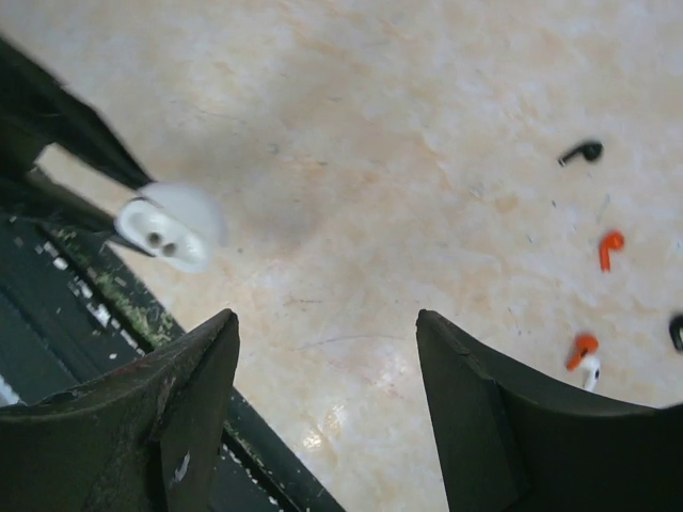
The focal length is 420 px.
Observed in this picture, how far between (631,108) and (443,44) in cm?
15.7

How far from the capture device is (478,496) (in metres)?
0.09

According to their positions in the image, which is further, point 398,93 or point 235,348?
point 398,93

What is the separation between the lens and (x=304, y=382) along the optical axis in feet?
1.18

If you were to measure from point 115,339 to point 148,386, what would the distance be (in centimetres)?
33.7

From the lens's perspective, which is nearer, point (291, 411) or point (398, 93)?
point (398, 93)

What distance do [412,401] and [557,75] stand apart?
0.29m

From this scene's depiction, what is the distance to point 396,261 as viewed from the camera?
1.144 ft

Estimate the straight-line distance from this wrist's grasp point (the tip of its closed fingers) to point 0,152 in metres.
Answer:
0.18

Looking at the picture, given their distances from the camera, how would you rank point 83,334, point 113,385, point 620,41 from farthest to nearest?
point 83,334, point 620,41, point 113,385

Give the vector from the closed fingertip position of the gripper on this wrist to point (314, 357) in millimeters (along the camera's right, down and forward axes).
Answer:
(-20, 64, 210)

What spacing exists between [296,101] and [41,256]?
0.27m

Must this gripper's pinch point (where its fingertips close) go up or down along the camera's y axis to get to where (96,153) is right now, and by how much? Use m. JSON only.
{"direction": "up", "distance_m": 0.067}

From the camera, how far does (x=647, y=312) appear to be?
1.103ft

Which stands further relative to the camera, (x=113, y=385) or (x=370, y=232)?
(x=370, y=232)

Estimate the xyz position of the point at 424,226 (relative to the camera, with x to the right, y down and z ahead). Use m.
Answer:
(0.068, -0.027, 0.345)

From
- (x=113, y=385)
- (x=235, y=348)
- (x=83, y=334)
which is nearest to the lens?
(x=113, y=385)

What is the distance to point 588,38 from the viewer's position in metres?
0.33

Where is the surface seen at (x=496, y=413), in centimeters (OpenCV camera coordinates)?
(2.9, 2.9, 7.7)

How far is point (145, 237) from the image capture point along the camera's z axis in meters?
0.20

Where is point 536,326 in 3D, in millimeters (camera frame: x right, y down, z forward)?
(161, 56, 343)

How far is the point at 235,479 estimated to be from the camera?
0.37 m

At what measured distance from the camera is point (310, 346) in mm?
359

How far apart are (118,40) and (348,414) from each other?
0.38 m

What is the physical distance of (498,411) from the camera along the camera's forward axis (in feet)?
0.25

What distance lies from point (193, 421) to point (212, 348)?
0.02m

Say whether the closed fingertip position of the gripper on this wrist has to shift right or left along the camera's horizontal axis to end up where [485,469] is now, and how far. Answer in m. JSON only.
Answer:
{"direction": "right", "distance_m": 0.033}
